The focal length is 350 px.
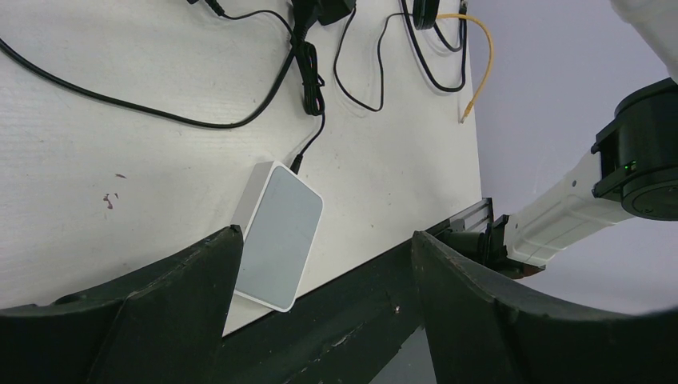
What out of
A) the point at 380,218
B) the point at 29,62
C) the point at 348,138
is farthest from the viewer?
the point at 380,218

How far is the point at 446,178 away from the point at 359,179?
10.81 inches

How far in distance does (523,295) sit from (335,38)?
13.87 inches

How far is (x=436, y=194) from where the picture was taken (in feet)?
1.888

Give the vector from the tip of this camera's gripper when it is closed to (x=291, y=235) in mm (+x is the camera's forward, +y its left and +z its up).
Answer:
(128, 31, -14)

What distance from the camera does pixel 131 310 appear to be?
0.238 feet

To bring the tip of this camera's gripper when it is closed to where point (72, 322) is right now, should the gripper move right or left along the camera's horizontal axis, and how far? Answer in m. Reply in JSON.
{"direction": "left", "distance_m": 0.039}

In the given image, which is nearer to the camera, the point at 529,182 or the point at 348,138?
the point at 348,138

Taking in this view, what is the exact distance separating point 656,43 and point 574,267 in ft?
2.233

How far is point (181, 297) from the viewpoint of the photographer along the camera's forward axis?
0.095 meters

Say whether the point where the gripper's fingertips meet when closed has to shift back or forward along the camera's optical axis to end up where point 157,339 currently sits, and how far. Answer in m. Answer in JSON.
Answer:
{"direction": "back", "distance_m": 0.067}

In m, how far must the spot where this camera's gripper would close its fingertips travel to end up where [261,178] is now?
0.130

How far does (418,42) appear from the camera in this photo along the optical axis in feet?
1.764

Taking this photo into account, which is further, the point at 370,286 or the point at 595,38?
the point at 595,38

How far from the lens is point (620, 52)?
633 mm

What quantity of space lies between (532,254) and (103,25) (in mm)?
483

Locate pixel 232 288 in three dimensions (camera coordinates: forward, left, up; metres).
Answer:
(0.138, 0.042, -0.037)

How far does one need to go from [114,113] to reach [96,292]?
6.14 inches

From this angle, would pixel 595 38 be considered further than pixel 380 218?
Yes

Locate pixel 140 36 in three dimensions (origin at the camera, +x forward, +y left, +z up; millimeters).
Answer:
(212, 122, 99)

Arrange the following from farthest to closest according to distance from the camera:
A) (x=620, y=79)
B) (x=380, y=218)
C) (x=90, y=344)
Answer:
1. (x=620, y=79)
2. (x=380, y=218)
3. (x=90, y=344)

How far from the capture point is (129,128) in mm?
206

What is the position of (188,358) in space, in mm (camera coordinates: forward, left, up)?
(100, 43, -47)

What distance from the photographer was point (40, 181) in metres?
0.172

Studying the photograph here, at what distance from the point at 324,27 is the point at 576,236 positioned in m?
0.348

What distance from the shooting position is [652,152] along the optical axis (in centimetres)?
24.8

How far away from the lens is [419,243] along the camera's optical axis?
0.447ft
